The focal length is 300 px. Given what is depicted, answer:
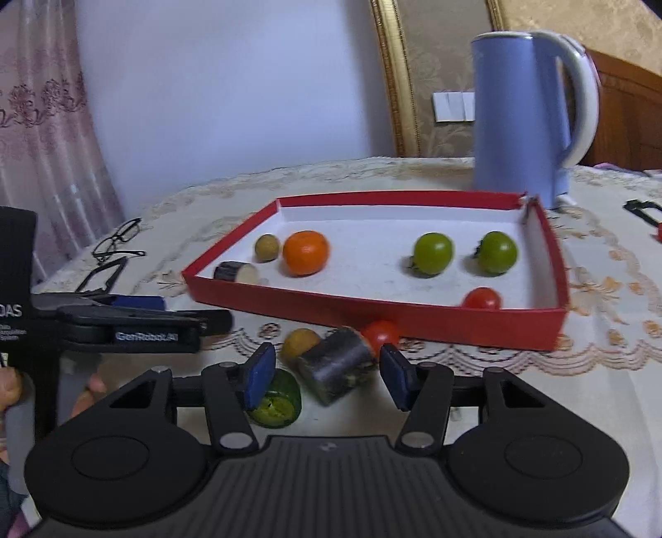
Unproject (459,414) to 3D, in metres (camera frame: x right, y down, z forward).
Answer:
(0.065, 0.069, 0.132)

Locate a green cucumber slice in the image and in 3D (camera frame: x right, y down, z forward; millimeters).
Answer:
(279,401), at (-23, 61, 141)

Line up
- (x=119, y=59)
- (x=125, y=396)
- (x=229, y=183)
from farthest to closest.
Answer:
(x=119, y=59)
(x=229, y=183)
(x=125, y=396)

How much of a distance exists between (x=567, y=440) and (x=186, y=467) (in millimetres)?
78

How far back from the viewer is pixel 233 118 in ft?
3.075

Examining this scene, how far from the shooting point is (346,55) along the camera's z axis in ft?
2.534

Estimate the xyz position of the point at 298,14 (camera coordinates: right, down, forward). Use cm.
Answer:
(-8.9, -82.3, 71.5)

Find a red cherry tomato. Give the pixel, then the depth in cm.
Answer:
(480, 298), 17.8 cm

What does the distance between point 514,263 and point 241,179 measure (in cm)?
67.0

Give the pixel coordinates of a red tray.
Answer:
[435, 323]

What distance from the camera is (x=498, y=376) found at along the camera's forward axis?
8.0 centimetres

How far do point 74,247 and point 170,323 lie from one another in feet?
4.242

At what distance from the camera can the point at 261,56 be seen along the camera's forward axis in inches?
31.88

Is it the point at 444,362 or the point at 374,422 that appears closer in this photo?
the point at 374,422

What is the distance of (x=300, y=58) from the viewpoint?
0.800 m

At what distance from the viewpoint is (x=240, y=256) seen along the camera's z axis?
339 millimetres

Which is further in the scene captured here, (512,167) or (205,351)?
(512,167)

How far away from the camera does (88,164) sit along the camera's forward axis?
0.981m

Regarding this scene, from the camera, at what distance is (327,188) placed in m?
0.506

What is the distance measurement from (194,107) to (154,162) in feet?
0.983

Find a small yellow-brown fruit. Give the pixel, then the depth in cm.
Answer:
[265, 247], 30.8 cm
